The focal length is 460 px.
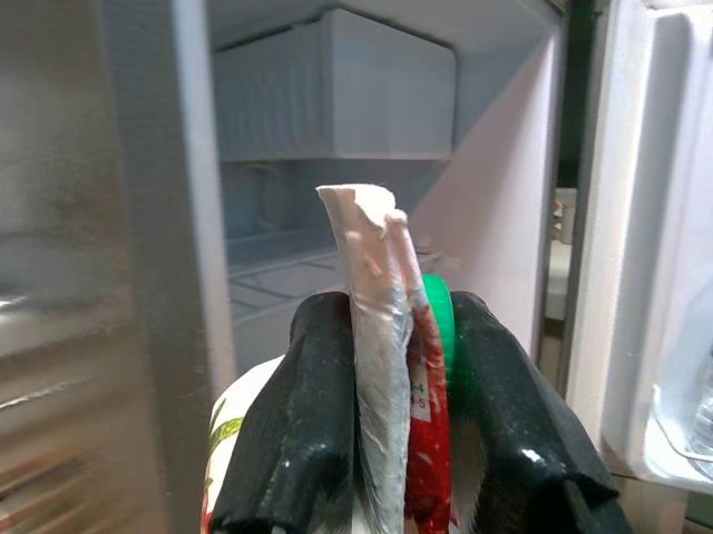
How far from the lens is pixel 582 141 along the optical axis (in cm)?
40.7

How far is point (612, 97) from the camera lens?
382mm

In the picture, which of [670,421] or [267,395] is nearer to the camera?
[267,395]

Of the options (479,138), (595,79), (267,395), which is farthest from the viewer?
(479,138)

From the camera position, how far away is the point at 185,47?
142mm

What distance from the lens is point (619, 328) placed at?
414 millimetres

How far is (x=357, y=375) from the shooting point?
2.63 inches

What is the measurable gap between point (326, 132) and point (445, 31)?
154 millimetres

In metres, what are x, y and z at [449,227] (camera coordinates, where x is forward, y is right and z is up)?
(0.504, 0.099, 0.045)

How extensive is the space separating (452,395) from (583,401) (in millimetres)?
436

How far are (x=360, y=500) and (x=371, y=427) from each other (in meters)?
0.01

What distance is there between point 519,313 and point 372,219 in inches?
17.54

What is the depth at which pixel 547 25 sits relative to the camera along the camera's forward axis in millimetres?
404

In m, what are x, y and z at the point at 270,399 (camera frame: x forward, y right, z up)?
(0.063, -0.012, -0.018)

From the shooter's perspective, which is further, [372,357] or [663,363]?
[663,363]

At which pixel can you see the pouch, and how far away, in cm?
(386, 378), 6.4 cm

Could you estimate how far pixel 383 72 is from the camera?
0.40 metres

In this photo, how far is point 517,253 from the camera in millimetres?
466
